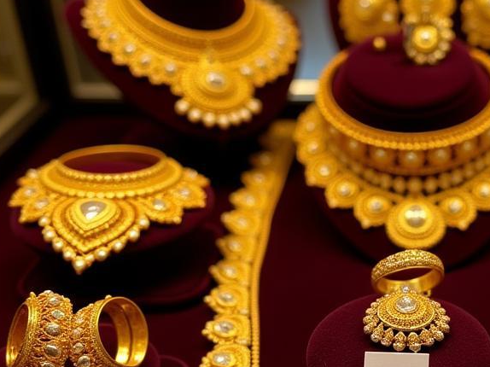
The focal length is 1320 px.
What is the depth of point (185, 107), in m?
0.75
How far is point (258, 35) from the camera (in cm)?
79.4
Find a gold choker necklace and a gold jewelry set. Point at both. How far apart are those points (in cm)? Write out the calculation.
Gold choker necklace: pixel (417, 164), depth ≈ 70.8 cm
Gold jewelry set: pixel (195, 53), depth ≈ 76.7 cm
Offset in the image plane ≈ 14.7 cm
Depth offset = 76.7 − 70.8 = 5.9 cm
Straight-line distance = √(offset in the image plane² + depth offset²) = √(14.7² + 5.9²) = 15.8 cm
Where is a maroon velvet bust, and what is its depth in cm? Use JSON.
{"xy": [187, 8], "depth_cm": 76.1}
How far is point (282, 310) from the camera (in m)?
0.69
